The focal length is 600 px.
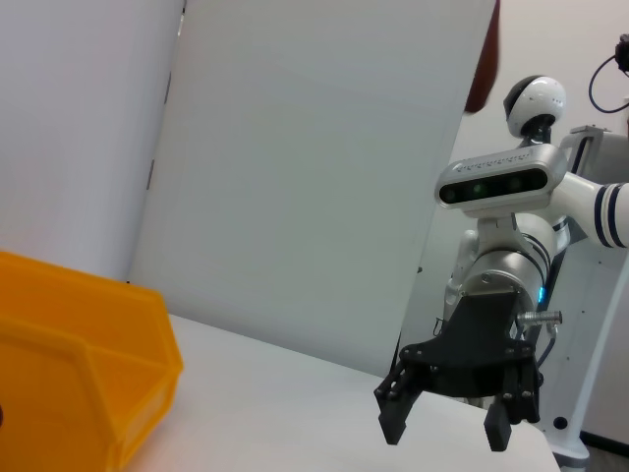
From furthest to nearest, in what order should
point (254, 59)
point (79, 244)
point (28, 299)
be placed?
point (254, 59) → point (79, 244) → point (28, 299)

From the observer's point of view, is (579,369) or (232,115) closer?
(232,115)

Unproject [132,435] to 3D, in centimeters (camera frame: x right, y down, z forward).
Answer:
(-12.5, 14.0, 43.0)

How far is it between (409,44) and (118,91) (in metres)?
0.374

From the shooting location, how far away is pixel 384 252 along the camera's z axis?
2.653 ft

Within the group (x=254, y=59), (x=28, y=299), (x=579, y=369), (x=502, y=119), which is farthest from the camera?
(x=502, y=119)

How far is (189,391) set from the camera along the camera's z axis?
622mm

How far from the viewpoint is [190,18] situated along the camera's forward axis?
844 mm

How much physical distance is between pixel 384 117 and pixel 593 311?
141.0 cm

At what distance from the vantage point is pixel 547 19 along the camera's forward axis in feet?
8.005

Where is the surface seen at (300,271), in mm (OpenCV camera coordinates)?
(-11, 47, 832)

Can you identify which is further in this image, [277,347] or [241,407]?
[277,347]

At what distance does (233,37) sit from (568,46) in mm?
2037

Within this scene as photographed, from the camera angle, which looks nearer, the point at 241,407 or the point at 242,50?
the point at 241,407

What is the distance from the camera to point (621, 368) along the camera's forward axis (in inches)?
103.16

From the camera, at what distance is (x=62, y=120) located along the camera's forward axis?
629mm

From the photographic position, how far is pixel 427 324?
2.639 m

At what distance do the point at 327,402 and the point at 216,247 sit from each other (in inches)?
11.43

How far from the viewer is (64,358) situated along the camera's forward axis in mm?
392

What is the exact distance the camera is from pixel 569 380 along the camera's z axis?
1.940 m

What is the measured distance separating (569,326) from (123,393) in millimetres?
1724

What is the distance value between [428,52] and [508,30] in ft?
6.279

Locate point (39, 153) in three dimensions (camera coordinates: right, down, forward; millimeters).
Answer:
(-268, -85, 605)
